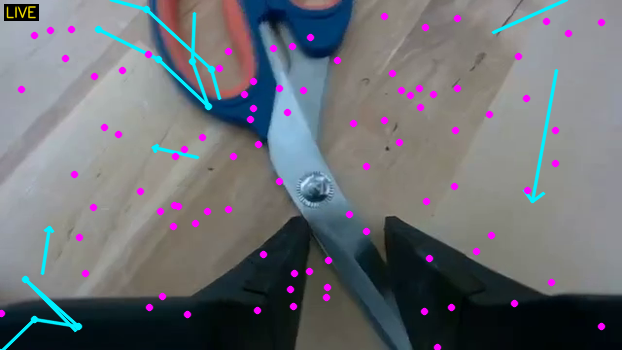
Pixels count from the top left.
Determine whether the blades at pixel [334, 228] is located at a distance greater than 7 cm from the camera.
yes
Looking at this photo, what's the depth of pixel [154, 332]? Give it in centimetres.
3.5
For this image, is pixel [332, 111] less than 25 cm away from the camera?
yes
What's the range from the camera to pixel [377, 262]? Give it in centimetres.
10.4
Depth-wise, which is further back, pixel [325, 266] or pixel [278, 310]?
pixel [325, 266]
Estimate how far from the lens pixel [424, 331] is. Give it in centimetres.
7.3
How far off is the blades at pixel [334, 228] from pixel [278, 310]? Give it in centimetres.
4.3
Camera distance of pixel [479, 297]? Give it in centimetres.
5.7
